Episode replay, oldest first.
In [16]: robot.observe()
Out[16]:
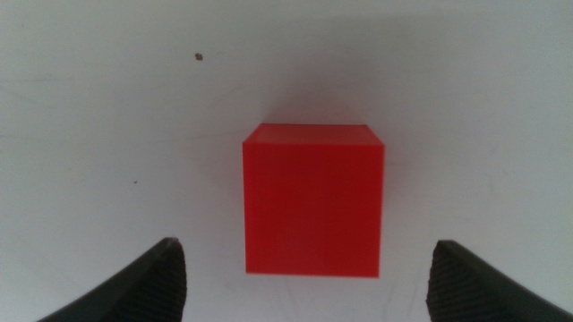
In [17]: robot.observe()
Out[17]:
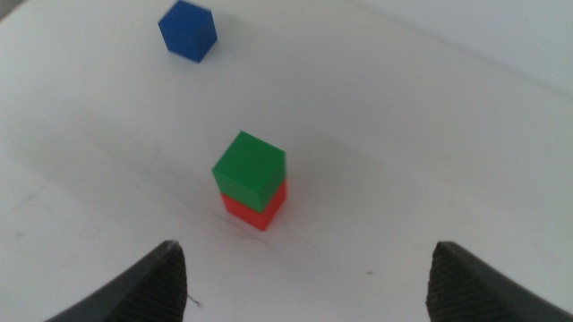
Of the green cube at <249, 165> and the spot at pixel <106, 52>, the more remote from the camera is the spot at pixel <106, 52>.
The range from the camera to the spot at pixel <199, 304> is 40.3 centimetres.
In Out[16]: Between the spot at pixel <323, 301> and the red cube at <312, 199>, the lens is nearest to the red cube at <312, 199>.
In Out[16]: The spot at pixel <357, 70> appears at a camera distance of 17.5 centimetres.
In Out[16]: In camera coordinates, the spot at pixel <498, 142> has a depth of 17.8 centimetres.
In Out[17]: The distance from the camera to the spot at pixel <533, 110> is 51.7 centimetres.
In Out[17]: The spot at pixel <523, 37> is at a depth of 51.1 centimetres.
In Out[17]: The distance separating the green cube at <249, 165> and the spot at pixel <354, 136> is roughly 18.7 centimetres.
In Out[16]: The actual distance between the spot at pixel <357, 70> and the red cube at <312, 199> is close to 7.1 centimetres.
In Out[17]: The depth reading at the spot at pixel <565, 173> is 47.4 centimetres.
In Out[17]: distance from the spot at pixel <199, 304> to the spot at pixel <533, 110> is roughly 46.7 centimetres
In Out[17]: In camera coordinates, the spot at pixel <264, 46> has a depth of 57.4 centimetres.
